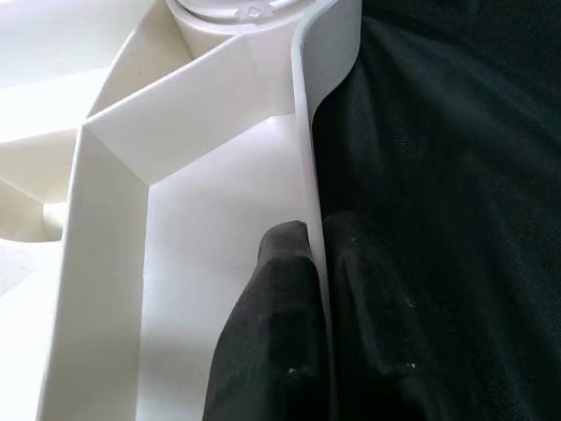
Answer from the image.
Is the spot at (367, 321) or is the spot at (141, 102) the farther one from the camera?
The spot at (141, 102).
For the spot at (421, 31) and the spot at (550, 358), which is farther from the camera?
The spot at (421, 31).
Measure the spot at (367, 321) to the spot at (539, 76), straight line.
0.100m.
